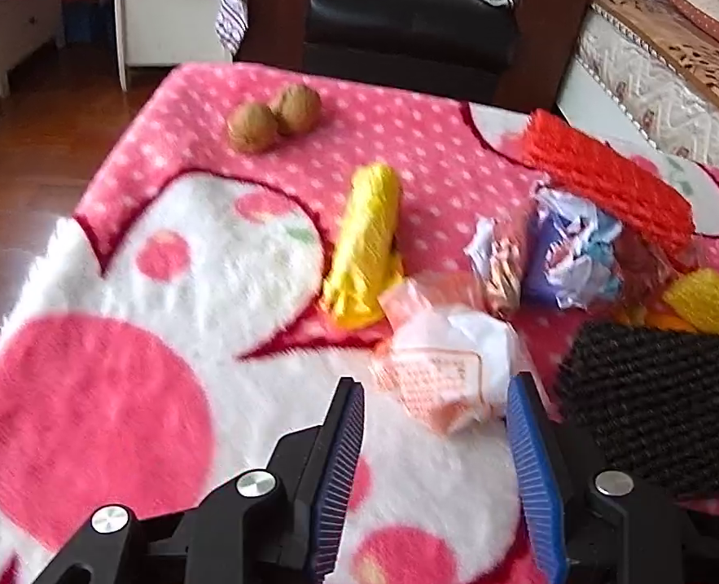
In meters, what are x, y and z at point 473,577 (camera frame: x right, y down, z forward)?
(0.035, 0.098, 0.149)

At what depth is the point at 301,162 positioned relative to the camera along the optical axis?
0.995 ft

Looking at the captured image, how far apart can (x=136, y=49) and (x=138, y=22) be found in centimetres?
9.3

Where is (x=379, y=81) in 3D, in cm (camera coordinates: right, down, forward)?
(4.1, -56.1, 125.8)

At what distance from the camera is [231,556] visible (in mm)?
65

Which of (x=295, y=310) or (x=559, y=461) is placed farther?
(x=295, y=310)

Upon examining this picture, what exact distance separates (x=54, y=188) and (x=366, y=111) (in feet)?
3.34

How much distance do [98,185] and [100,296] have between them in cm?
8.3

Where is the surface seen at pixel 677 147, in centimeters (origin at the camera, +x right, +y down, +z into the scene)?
(58.8, -26.9, 77.1)

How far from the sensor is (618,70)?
0.97 metres

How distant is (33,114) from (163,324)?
1498mm

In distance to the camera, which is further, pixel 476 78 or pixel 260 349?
pixel 476 78

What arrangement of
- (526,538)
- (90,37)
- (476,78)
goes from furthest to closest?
(90,37), (476,78), (526,538)

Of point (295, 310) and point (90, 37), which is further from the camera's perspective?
point (90, 37)

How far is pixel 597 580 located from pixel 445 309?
0.13m

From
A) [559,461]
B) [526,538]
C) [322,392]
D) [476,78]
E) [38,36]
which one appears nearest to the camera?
[559,461]

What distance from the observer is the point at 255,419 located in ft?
0.61

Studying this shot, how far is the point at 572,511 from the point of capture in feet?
0.24

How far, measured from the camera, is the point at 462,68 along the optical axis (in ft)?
4.00

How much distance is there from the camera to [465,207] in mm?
292

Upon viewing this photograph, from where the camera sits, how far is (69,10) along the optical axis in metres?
1.50

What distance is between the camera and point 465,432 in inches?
7.51

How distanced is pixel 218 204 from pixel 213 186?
16mm
